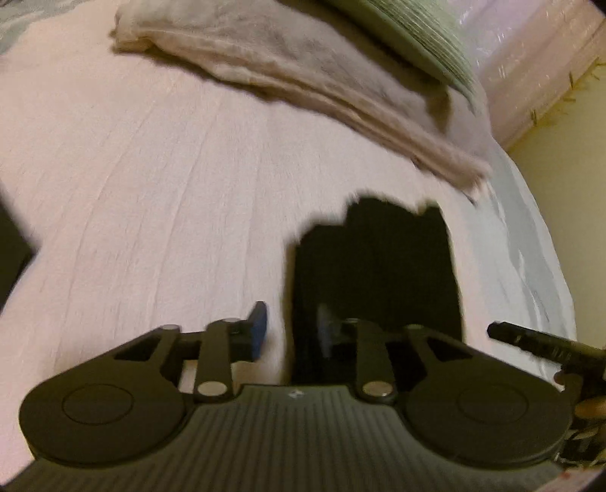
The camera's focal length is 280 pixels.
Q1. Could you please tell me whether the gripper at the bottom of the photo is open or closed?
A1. The gripper is open, with a gap between its two fingers.

Q2. Could you estimate how far the spot seen at 417,38 is from the camera in mm? Digits only.
A2. 291

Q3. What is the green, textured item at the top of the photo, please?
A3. It looks like a pillow or cushion.

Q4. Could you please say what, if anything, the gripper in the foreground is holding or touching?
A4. It doesn't appear to be holding anything, though a dark piece of cloth lies just beyond its fingers, and I can't tell whether they touch it.

Q5. Between the spot at pixel 182,60 and the pale pink bedspread seen at 152,189, what's closest to the camera?
A5. pale pink bedspread seen at 152,189

